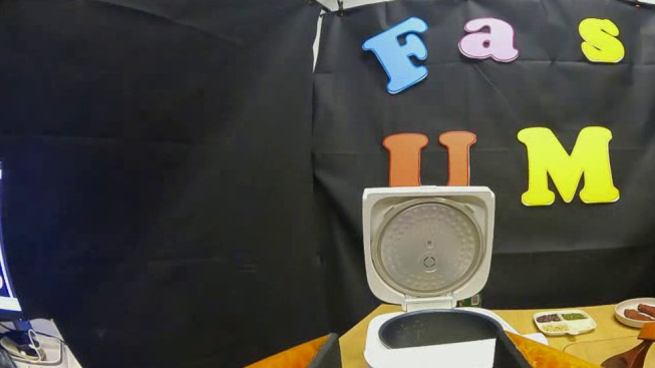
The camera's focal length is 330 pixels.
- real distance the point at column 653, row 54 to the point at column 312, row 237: 146.5cm
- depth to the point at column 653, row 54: 59.5cm
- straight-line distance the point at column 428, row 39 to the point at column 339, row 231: 83.2cm
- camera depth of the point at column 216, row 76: 83.4cm
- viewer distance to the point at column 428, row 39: 101.0cm
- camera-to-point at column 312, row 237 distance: 106.4cm
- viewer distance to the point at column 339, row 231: 106.8cm
